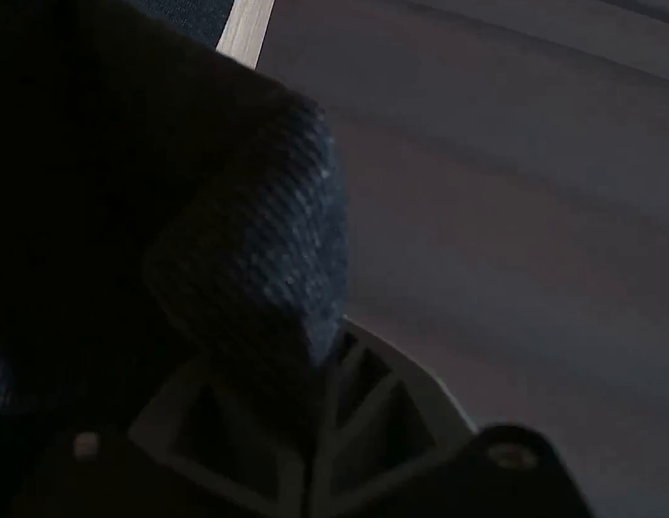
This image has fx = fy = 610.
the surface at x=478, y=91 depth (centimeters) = 80.5
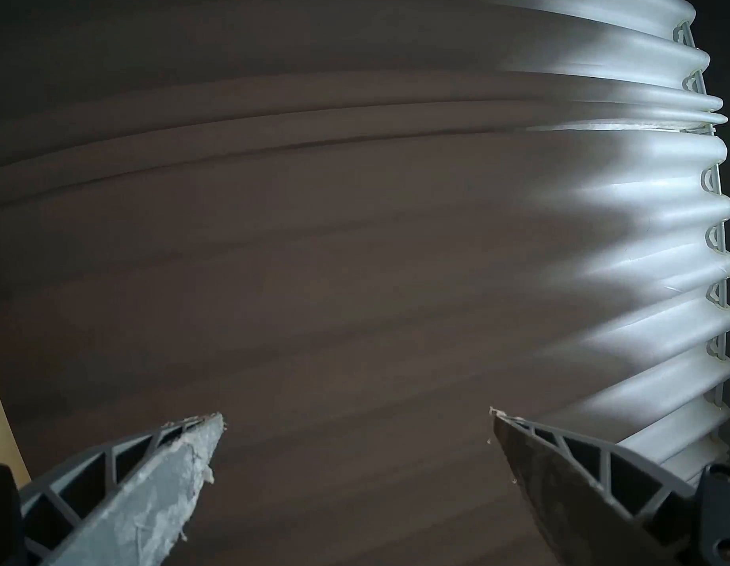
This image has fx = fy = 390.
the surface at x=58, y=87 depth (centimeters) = 69.2
